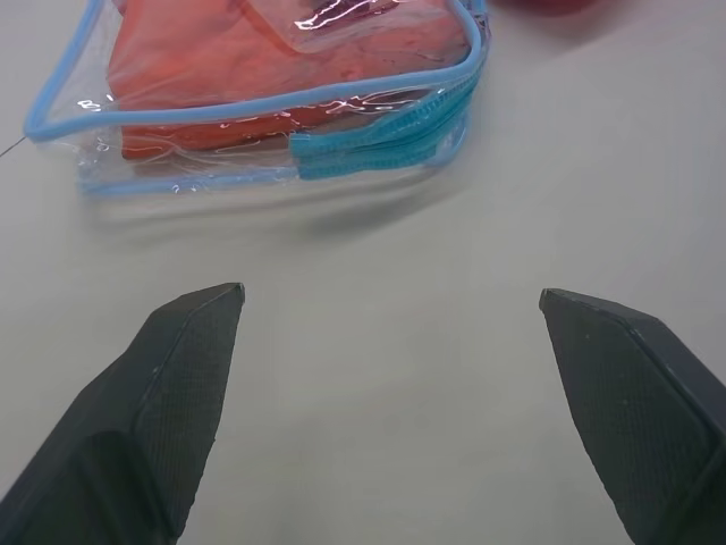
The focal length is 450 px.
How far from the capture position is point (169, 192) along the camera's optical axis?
176mm

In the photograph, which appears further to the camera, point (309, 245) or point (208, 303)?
point (309, 245)

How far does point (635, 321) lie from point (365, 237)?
0.099 meters

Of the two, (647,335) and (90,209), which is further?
(90,209)

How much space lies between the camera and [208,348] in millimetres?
77

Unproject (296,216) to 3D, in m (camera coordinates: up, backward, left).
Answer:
(0.022, -0.166, 0.025)

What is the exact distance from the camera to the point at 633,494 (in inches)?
2.65

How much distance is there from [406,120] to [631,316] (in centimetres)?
10.8

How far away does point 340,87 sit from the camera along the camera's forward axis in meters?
0.158

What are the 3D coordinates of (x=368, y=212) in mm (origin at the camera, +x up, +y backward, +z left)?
(23, -164, -2)

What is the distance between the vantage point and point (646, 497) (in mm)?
65

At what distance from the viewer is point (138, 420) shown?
0.189 ft

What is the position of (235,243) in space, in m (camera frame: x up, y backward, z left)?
(0.011, -0.163, 0.047)

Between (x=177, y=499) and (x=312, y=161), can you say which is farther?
(x=312, y=161)

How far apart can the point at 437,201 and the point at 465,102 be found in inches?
1.59

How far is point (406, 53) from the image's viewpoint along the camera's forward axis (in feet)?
0.557

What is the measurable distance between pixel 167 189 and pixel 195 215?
0.059ft

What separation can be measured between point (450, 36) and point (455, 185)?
0.059 metres

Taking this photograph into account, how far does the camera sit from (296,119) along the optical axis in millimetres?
168

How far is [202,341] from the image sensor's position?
7.5 centimetres
